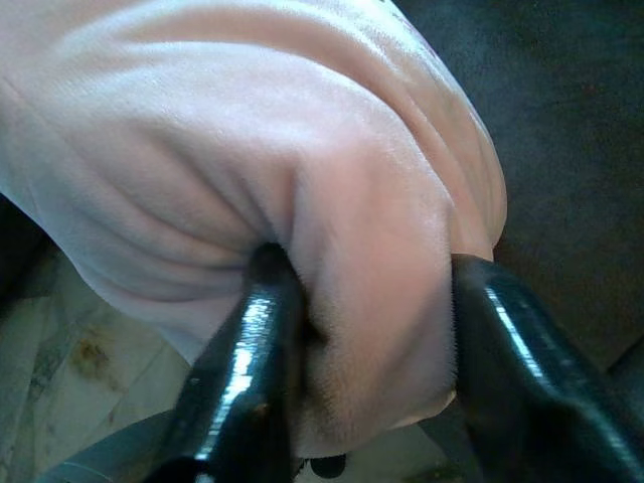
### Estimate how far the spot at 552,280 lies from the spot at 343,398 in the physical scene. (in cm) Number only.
25.4

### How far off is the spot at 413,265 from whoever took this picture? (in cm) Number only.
7.8

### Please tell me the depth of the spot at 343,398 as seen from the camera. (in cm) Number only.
7.4

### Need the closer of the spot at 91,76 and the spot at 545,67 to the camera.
spot at 91,76

